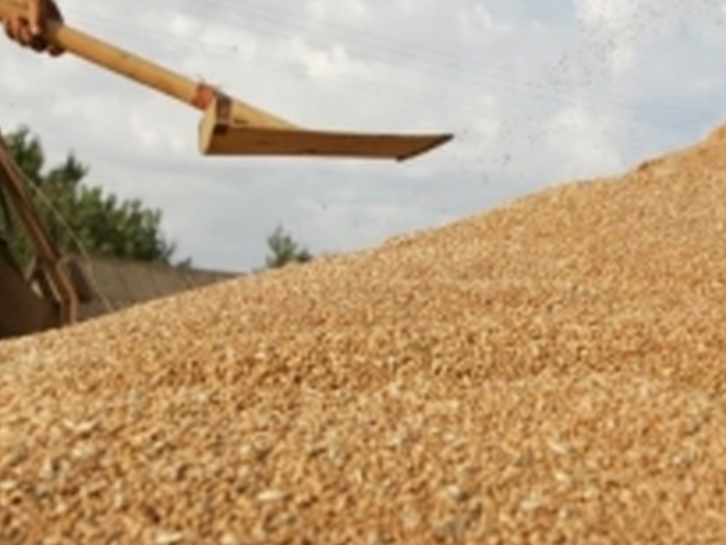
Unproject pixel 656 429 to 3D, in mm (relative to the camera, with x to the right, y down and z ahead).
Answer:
(406, 219, 2160)

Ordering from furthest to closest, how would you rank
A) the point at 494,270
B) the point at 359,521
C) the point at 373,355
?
the point at 494,270 > the point at 373,355 > the point at 359,521

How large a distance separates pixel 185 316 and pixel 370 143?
54 cm

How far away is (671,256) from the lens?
4.35m

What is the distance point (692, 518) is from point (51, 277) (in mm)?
3214

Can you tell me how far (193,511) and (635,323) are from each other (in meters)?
1.31

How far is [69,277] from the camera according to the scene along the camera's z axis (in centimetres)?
484

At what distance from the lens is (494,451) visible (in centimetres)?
206

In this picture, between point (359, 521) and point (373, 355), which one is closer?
point (359, 521)

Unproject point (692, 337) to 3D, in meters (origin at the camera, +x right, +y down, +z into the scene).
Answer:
(0.59, 0.12, 2.80)

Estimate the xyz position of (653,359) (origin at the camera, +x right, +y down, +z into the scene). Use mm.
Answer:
(500, 151, 2690)

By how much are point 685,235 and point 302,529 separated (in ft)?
9.66

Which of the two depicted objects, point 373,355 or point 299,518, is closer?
point 299,518

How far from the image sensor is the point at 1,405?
2440mm

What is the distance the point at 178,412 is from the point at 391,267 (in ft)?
7.51

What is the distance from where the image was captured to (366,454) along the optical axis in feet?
6.68

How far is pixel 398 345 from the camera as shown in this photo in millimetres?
2691

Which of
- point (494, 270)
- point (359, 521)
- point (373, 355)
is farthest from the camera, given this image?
point (494, 270)

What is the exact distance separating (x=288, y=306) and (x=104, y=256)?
11.7 m

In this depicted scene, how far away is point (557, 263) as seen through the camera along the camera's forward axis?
14.6 ft

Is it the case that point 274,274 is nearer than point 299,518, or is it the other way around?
point 299,518

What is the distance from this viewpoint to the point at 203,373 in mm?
2566

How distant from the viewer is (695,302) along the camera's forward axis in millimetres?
3740
